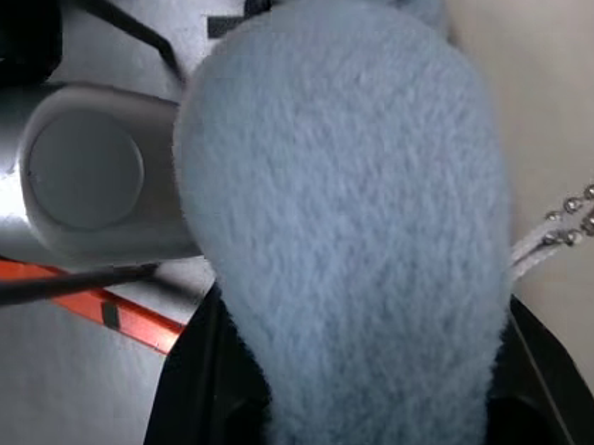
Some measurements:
Q: What's the camera's distance to the surface at <255, 54>? Report lengths in mm. Roughly is fine.
A: 65
Q: Give me the depth of the surface at <169, 238>. Report lengths in mm. Roughly is fine.
A: 299
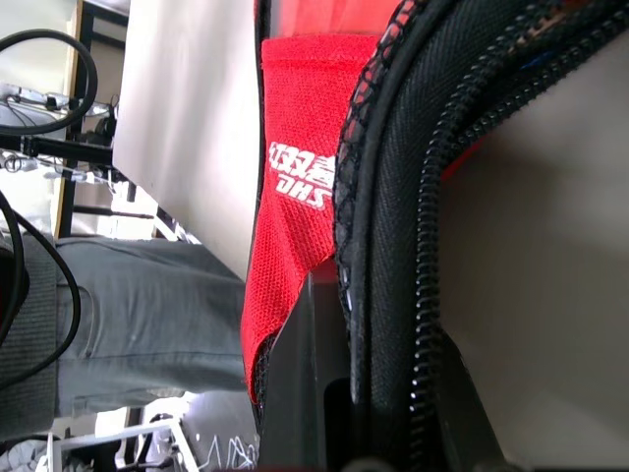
Q: What's the camera's distance to the surface at <370, 311>? Report lengths in mm. Roughly is fine.
A: 60
Q: Give me the depth of the surface at <319, 158>. Report lengths in mm. Roughly is fine.
A: 115
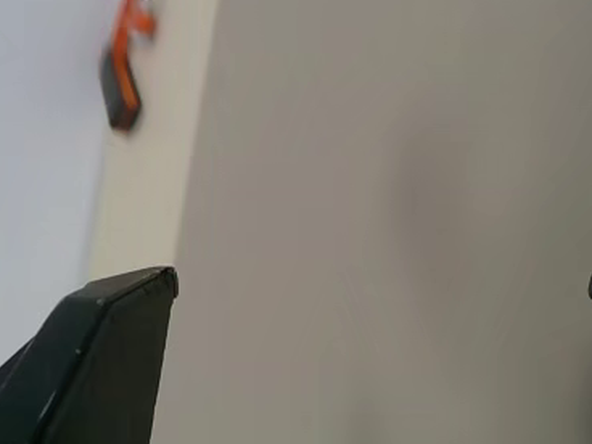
Q: What's the camera's distance to the surface at <127, 58>? Report lengths in mm. Roughly is fine.
A: 490
Q: Give me the depth of the surface at <2, 441>. Report lengths in mm. Roughly is fine.
A: 59
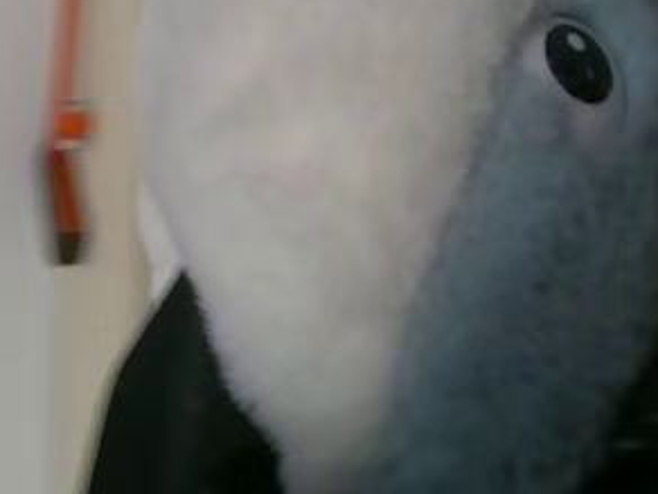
Q: What's the camera's distance to the surface at <609, 120>? Report lengths in mm. Roughly is fine.
A: 63
Q: Give me the depth of the surface at <251, 120>. Report lengths in mm. Roughly is fine.
A: 62
